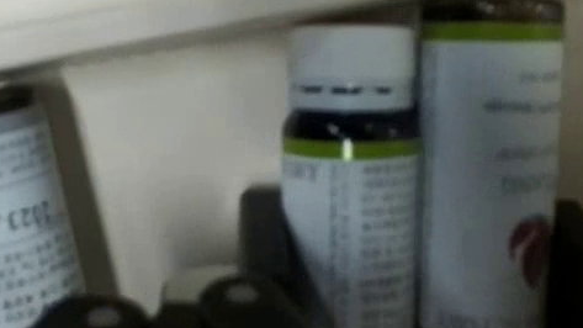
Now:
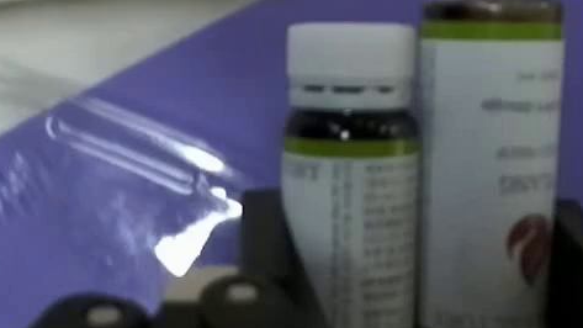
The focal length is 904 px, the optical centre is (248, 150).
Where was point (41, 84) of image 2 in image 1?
out of view
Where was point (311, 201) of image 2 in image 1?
moved
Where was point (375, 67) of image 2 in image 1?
moved
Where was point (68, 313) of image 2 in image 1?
on the gripper
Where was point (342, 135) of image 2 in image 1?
moved
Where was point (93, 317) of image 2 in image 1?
on the gripper
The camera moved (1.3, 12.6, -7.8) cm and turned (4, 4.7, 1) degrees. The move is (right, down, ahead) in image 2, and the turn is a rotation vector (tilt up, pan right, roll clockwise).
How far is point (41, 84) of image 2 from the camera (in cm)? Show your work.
Same point in image 1: out of view, so can't triangulate
Estimated depth ≈ 24.6 cm
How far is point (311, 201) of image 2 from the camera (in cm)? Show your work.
Same point in image 1: it moved, so can't triangulate
Estimated depth ≈ 14.7 cm
